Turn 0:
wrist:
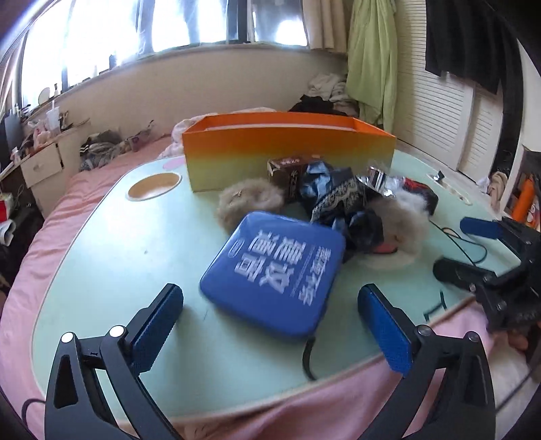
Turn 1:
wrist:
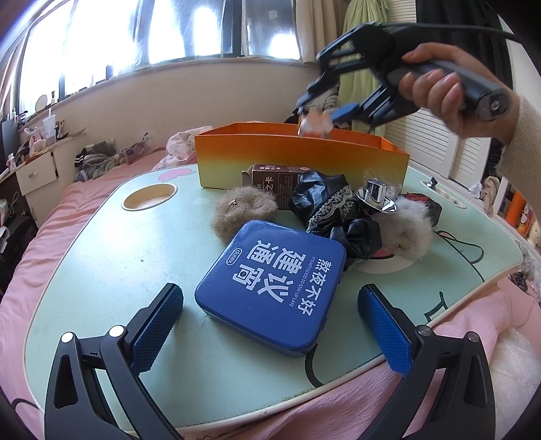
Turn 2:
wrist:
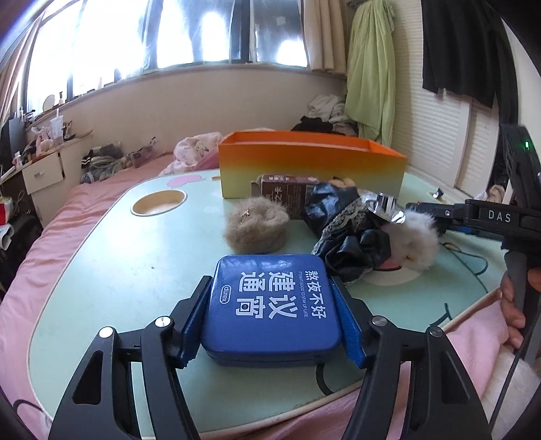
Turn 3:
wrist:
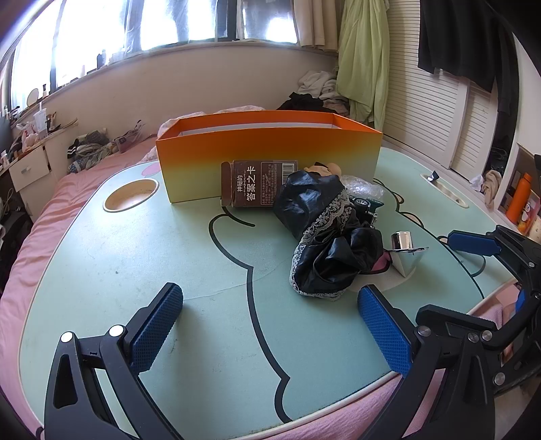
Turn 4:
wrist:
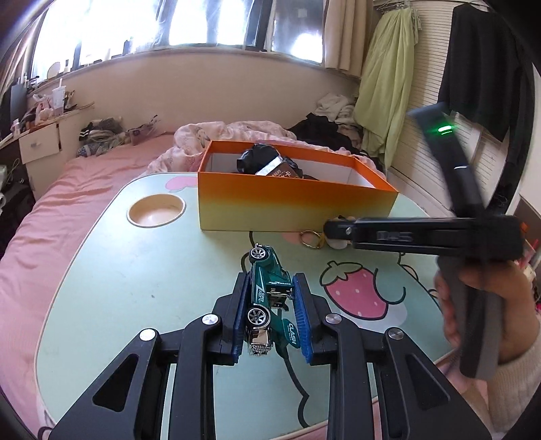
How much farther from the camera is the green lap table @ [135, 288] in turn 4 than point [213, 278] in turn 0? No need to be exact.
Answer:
4 cm.
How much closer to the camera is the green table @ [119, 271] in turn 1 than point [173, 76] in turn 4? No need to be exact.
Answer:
79 cm.
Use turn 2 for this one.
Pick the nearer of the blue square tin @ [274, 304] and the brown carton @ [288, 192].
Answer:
The blue square tin.
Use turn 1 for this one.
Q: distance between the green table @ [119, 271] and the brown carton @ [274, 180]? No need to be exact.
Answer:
16 cm.
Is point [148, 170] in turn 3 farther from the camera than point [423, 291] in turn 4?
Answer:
Yep.
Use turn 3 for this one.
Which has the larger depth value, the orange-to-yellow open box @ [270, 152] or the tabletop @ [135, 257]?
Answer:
The orange-to-yellow open box.
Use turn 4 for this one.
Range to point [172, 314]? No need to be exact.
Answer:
14 cm.
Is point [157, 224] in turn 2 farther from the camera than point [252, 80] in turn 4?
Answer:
Nope.
